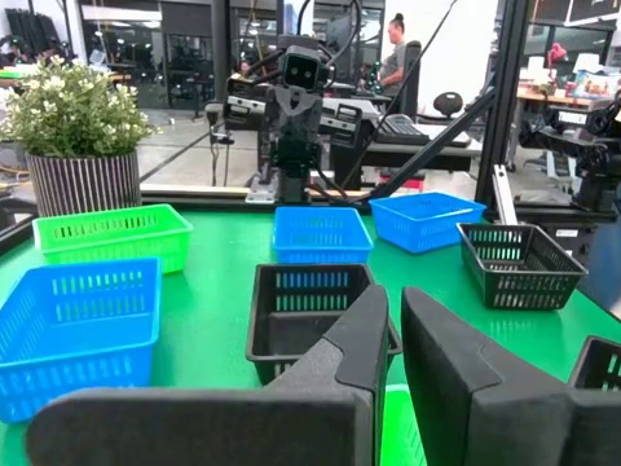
Seen from the hand camera, aiming at the blue basket at 67,338 calls for a shift down.
The range from the camera to the blue basket at 67,338 is 14.1 inches.
Seen from the wrist camera, the blue basket at 67,338 is offset from the fingertips by 10.2 inches left.
